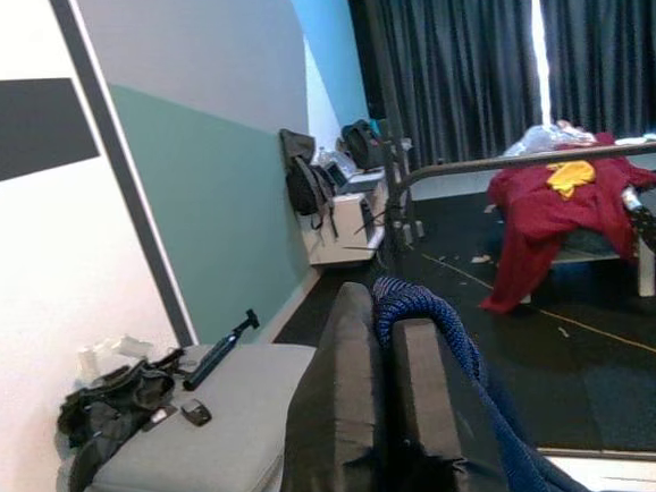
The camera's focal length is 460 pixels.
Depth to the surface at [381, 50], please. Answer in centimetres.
85.7 cm.
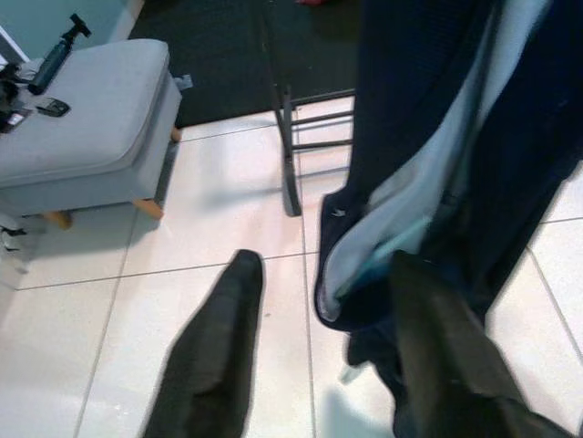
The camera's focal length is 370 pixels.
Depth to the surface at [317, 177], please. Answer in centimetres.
107.7 cm.
